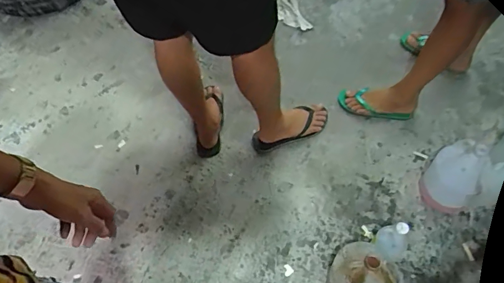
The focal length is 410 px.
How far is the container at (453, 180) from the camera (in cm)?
116.9
